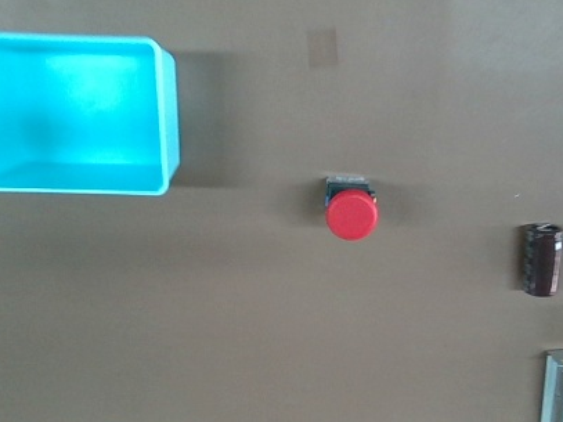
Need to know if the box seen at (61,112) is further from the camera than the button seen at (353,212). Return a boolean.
true
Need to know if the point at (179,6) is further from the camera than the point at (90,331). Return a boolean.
false
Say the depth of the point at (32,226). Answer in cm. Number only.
50.4
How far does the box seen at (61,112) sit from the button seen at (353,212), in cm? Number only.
26.3
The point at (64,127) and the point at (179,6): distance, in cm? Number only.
14.3
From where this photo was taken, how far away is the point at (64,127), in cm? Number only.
48.0
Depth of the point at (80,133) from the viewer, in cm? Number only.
48.0
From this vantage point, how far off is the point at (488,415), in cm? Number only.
53.2
